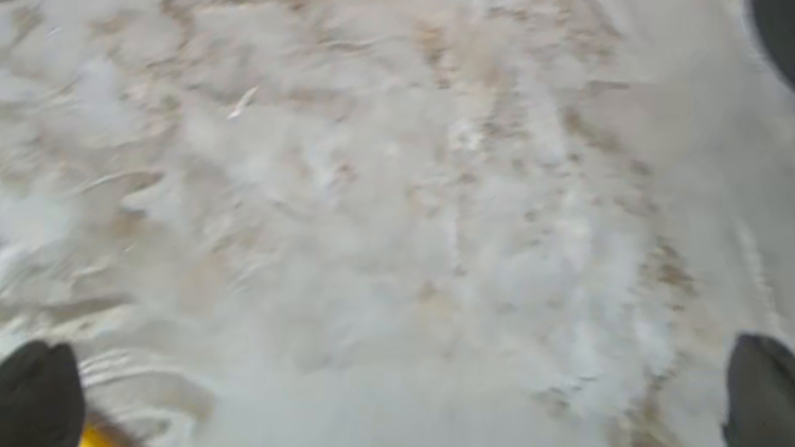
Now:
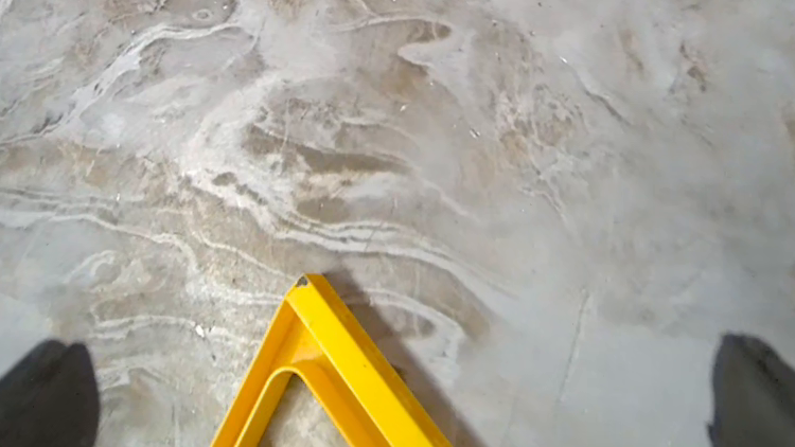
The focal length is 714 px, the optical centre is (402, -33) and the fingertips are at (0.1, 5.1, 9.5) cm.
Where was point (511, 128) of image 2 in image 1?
[217, 243]
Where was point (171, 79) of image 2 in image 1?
out of view
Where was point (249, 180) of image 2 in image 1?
out of view
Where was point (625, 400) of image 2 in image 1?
[317, 429]
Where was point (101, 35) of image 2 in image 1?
out of view
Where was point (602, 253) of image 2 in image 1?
[292, 322]
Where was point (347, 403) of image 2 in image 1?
out of view
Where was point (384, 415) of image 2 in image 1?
out of view
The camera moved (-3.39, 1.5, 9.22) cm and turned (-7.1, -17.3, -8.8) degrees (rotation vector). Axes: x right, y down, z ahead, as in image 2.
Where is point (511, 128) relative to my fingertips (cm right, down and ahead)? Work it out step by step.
In image 1: (217, 243)
Lens distortion: small
Without the rotation = (217, 243) rotated by (7.1, 17.3, 8.8) degrees = (408, 124)
Disparity in x = 408 - 511 = -103 px
Pixels from centre = 408 - 402 = 6 px
Depth = (focal length * move right - pixels from centre * move ahead) / disparity = (714 * (-3.39) - 6 * 9.22) / (-103) = (-2420.46 - 55.32) / (-103) = -2475.78 / (-103) = 24.0 cm
Right of the camera ~ 3.7 cm
Down from the camera ~ 5.1 cm
From the fingertips = (right, down, depth) - fingertips = (3.7, 5.1, 24.0) - (0.1, 5.1, 9.5) = (3.6, 0.0, 14.5) cm
Between the fingers? no
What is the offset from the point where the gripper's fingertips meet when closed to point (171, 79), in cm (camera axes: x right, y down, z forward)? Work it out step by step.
In image 1: out of view, so can't triangulate
Depth by eye ~ 29.5 cm
Right of the camera ~ -9.6 cm
Down from the camera ~ 4.3 cm
From the fingertips = (right, down, depth) - fingertips = (-9.6, 4.3, 29.5) - (0.1, 5.1, 9.5) = (-9.7, -0.8, 20.0) cm
Between the fingers? no
